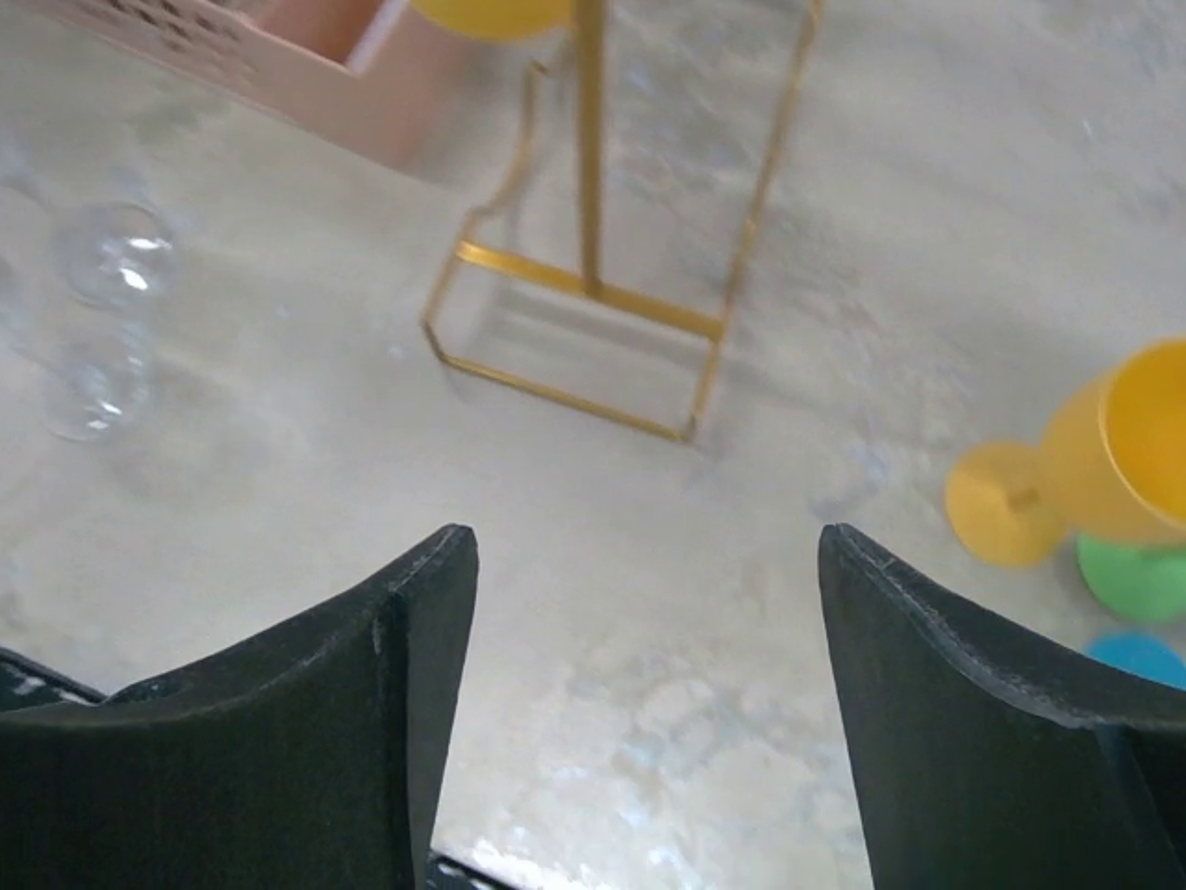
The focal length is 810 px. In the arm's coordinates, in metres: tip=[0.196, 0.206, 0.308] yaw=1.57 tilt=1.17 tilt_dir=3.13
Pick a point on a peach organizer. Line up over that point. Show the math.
Peach organizer: at (377, 69)
Spot straight below the gripper: (635, 632)
Offset right in the image ≈ -0.139 m
Offset up in the image ≈ 0.283 m
Image right, in the arm's axes = (cos(yaw), sin(yaw)) = (cos(1.57), sin(1.57)) = (0.001, 1.000)
Image up, in the arm's axes = (-sin(yaw), cos(yaw)) = (-1.000, 0.001)
Move = offset right * image right + offset up * image up = -0.139 * (0.001, 1.000) + 0.283 * (-1.000, 0.001) = (-0.283, -0.139) m
New position = tip + move = (0.196, 0.206) + (-0.283, -0.139) = (-0.087, 0.067) m
Distance to move = sqrt((-0.283)^2 + (-0.139)^2) = 0.315 m
Lined up to begin with (within 0.02 m)? 0.315 >= 0.02, so no
